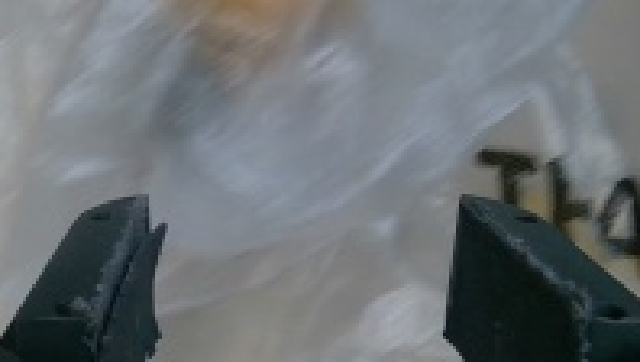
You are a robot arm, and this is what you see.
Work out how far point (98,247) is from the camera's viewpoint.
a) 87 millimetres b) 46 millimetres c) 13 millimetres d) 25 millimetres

a

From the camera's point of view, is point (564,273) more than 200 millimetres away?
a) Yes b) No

b

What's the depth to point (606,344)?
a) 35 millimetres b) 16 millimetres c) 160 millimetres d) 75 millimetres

d

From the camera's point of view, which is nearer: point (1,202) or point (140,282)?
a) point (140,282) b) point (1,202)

a

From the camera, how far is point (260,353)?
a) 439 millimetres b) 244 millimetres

b

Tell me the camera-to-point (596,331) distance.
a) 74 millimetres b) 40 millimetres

a

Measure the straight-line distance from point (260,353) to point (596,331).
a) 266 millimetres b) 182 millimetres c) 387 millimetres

b

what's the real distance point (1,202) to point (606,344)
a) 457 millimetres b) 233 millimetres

b

